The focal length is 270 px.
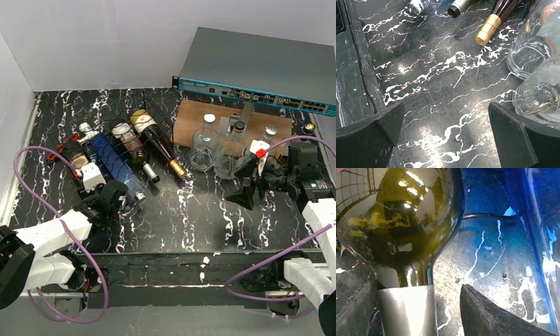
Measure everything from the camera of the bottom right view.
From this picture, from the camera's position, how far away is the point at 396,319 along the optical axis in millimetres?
122

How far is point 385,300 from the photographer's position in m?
0.125

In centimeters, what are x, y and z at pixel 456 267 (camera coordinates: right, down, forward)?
(0.5, 1.1, 19.4)

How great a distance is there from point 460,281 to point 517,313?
46 millimetres

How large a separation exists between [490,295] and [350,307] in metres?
0.115

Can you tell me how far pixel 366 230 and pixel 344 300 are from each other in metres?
0.033

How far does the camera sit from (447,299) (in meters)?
0.189

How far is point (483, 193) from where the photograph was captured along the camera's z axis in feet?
0.684

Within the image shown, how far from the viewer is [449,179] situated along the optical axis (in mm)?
131

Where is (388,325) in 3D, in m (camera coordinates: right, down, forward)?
(-0.028, 0.035, 0.124)

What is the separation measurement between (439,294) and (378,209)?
8.9 cm

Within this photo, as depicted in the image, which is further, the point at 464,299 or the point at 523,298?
the point at 523,298

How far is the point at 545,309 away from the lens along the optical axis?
0.199 metres

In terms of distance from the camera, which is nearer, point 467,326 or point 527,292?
point 467,326

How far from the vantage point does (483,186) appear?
21.0 cm

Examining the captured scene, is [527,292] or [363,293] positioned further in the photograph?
[527,292]

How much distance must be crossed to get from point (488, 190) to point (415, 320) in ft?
0.411

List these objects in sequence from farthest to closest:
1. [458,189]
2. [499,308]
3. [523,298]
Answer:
[523,298], [458,189], [499,308]

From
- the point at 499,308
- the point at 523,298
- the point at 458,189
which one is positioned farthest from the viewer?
the point at 523,298

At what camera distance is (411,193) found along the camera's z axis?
11.9 centimetres

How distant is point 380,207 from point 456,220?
0.040 metres

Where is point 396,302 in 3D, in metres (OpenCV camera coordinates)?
(-0.024, 0.024, 0.123)

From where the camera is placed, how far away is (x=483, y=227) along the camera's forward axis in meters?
0.204
